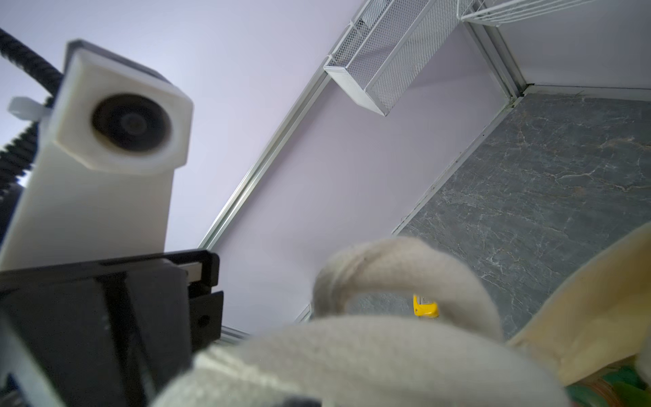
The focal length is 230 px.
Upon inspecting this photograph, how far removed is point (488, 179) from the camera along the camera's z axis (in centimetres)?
49.3

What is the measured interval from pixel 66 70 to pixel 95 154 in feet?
0.07

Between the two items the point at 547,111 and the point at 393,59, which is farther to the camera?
the point at 547,111

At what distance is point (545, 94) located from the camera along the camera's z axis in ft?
1.59

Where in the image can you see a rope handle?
(414,261)

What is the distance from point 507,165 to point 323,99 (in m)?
0.41

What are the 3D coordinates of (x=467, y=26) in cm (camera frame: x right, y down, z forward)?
(30.3, -34.8, 49.9)

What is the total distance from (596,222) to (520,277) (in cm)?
12.3

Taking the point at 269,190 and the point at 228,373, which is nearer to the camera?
the point at 228,373

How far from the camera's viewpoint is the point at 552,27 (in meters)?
0.41

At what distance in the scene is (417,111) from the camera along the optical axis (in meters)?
0.56

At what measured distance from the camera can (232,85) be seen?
0.47 meters

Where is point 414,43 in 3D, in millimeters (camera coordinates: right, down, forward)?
(129, -215, 342)

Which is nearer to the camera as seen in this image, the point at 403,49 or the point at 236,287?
the point at 403,49

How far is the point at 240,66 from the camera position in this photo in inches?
17.98

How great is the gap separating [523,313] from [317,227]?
1.481 ft

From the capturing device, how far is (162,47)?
427mm

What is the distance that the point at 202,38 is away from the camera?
1.413 ft
